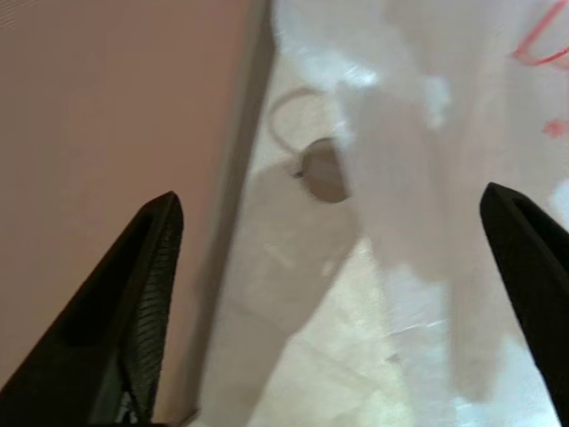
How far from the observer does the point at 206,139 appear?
0.398 metres

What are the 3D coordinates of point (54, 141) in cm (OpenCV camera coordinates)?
(-13.4, -4.2, 27.0)

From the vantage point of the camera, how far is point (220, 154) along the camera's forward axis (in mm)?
422

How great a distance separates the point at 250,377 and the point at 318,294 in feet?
0.474

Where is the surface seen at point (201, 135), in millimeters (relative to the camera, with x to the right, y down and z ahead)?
(-71, -64, 388)

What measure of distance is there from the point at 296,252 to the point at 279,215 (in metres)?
0.041

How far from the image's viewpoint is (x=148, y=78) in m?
0.315

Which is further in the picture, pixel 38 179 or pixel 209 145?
pixel 209 145

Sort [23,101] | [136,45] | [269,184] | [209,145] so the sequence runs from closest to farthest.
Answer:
[23,101] → [136,45] → [209,145] → [269,184]

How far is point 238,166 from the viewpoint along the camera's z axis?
45.6 cm

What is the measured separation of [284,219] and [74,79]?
256 millimetres

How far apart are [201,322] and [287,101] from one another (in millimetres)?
256

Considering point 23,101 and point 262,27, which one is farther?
point 262,27

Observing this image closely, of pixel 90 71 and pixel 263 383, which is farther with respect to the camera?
pixel 263 383

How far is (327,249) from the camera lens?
45.8 cm

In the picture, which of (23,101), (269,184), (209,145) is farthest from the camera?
(269,184)

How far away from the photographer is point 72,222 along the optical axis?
11.94 inches

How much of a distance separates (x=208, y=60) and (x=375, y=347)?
0.991ft

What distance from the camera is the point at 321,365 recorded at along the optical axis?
48.3 cm

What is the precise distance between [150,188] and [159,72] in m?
0.087

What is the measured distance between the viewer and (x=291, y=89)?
44.9 cm

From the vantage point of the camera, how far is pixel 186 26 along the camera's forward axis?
0.327m

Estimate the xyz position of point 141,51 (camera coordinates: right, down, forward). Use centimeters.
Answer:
(-9.3, -10.4, 30.1)
